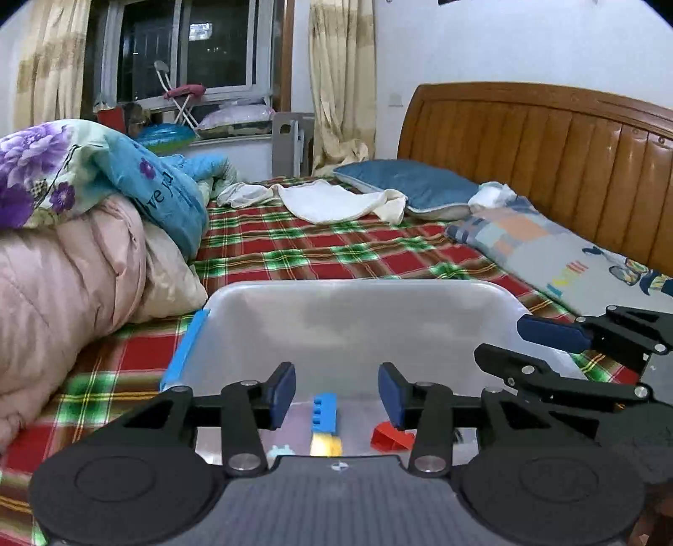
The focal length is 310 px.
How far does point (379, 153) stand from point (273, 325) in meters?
1.887

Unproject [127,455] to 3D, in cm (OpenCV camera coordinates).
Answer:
(-4.6, 3.5, 5.2)

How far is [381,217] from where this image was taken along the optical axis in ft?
2.839

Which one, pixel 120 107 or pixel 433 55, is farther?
pixel 120 107

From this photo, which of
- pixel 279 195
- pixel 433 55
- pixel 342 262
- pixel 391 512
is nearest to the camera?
pixel 391 512

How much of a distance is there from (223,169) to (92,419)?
1.034 m

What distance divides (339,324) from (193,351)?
0.136 metres

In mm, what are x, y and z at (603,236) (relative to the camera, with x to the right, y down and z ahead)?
(742, -175, 625)

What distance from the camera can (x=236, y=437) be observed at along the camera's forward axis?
2.67 inches

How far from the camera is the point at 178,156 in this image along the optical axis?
39.05 inches

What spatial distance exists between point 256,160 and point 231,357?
1.889 metres

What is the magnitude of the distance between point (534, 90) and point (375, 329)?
43.01 inches

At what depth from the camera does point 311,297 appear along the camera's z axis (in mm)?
268

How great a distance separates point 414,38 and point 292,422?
6.135 feet

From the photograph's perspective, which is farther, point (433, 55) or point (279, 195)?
point (433, 55)

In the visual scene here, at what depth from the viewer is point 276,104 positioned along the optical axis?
1.799 meters

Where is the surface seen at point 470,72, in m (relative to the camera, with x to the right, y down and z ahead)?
(0.583, -0.993, 1.008)

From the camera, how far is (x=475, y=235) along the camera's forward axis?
0.701 meters

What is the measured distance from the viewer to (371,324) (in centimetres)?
28.2

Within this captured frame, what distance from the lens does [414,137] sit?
4.464 feet

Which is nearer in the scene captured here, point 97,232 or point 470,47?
point 97,232

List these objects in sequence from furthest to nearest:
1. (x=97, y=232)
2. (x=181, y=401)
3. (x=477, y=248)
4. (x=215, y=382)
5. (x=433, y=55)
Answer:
(x=433, y=55) → (x=477, y=248) → (x=97, y=232) → (x=215, y=382) → (x=181, y=401)

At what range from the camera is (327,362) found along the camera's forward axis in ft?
0.970
